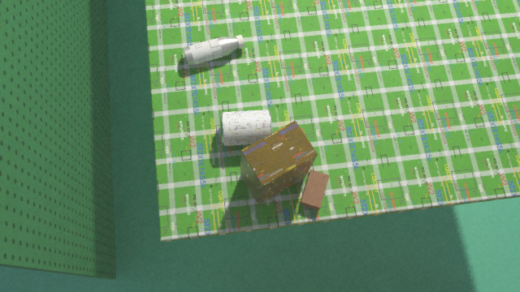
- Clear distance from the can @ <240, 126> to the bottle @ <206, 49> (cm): 14.6 cm
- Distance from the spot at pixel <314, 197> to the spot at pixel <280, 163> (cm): 18.0 cm
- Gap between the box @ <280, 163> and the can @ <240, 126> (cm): 2.2 cm
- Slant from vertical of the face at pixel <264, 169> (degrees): 90 degrees
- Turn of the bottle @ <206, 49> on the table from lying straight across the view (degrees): 19 degrees
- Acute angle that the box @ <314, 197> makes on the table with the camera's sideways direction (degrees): 72 degrees
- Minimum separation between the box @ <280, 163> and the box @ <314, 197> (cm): 0.6 cm
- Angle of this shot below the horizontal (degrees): 72 degrees
